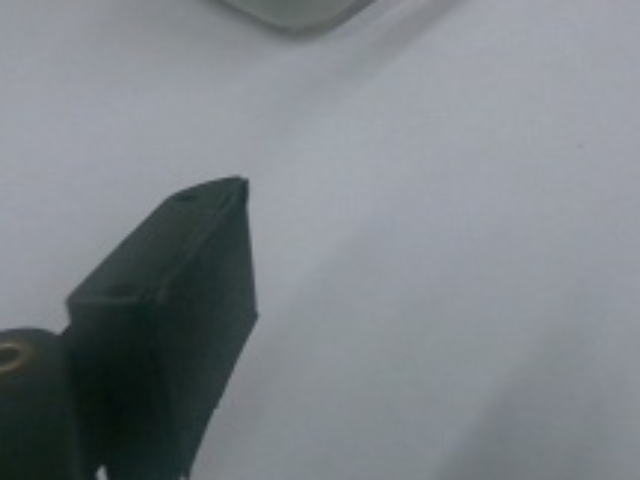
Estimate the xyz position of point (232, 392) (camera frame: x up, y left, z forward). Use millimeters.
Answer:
(-38, 21, 163)

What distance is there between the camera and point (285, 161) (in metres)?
0.212

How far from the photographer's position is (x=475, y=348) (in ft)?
0.509

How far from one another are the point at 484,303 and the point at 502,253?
0.055 ft

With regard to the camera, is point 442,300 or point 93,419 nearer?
point 93,419

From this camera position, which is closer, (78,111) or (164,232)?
(164,232)

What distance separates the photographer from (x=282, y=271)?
18.4cm

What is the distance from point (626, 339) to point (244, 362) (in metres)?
0.095

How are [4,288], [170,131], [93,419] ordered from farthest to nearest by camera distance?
1. [170,131]
2. [4,288]
3. [93,419]

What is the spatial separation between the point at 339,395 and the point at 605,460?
0.205 feet

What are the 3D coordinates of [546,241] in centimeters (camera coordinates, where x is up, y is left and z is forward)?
(0.0, -6.2, 17.0)

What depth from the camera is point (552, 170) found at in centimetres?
18.5

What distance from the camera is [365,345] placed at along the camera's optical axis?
16.3 centimetres

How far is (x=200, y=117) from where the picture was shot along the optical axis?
0.769 feet

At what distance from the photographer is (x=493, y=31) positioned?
9.15 inches

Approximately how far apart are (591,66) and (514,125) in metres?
0.040

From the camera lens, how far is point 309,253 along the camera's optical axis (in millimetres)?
186

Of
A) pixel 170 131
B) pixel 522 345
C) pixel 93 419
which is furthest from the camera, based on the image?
pixel 170 131

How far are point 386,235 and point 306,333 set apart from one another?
0.037 m

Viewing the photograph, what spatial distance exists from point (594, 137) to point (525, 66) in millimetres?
42

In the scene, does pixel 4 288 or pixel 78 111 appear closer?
pixel 4 288

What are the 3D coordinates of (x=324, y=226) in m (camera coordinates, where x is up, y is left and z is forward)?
(0.004, -0.002, 0.191)

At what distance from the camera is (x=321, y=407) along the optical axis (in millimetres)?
155
